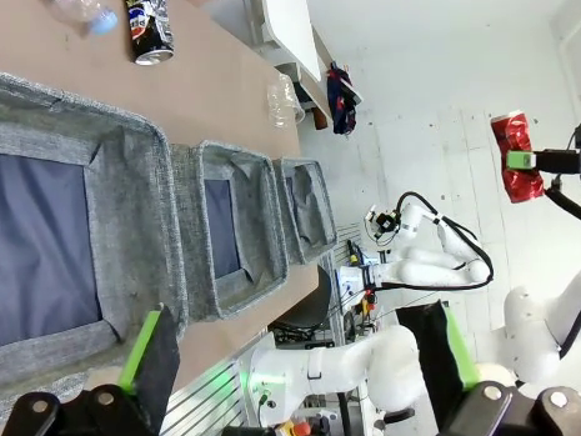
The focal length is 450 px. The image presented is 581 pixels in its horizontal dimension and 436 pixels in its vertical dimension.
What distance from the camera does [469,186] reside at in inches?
141.87

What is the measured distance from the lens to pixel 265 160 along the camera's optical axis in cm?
76.1

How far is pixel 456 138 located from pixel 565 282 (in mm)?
1579

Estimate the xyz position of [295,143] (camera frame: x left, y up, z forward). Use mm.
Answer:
(-14, 205, 1226)

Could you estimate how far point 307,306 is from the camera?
1.77 meters

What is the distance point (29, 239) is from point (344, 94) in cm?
267.3

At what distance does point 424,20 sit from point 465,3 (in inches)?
15.86

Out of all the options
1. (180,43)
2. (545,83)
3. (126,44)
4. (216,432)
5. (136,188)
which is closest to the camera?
(136,188)

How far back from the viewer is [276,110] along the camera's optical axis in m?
1.09

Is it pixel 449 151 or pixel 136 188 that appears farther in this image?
pixel 449 151

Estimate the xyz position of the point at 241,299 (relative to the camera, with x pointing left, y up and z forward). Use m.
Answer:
(0.075, -0.126, 0.688)

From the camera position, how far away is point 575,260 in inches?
130.76

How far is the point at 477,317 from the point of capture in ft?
11.88

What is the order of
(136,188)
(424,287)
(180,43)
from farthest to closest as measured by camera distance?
(424,287), (180,43), (136,188)

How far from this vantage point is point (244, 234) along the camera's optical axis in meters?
0.78

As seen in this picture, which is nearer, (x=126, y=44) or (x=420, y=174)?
(x=126, y=44)

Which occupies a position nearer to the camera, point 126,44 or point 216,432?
point 126,44

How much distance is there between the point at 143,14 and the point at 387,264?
2017 mm

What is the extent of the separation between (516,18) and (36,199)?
150.56 inches

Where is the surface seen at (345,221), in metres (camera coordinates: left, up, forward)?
(-0.480, -0.034, 3.919)

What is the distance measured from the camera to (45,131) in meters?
0.38

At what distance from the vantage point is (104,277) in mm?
437

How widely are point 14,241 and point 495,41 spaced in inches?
156.80
